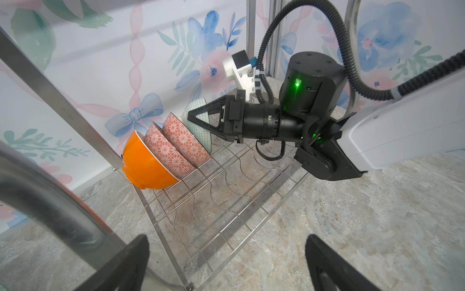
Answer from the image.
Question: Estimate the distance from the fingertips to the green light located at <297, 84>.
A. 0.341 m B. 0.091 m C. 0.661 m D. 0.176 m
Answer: D

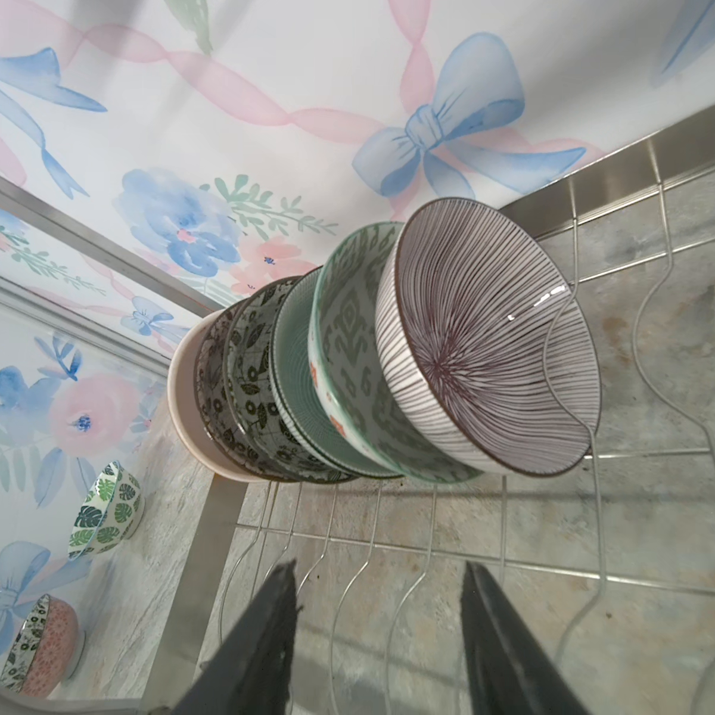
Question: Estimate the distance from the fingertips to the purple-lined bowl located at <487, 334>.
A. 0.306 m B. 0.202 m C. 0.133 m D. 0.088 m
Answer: C

